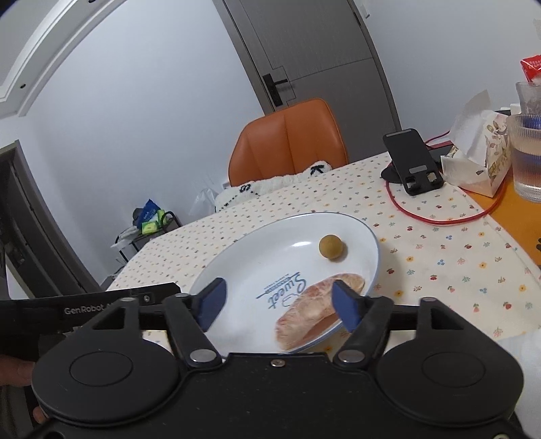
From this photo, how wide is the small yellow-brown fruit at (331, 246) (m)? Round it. I'd put it at 0.03 m.
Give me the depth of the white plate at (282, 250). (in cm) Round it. Depth: 32 cm.
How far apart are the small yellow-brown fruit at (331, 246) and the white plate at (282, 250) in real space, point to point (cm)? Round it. approx 8 cm
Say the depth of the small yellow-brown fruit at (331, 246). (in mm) 258 mm from the camera.
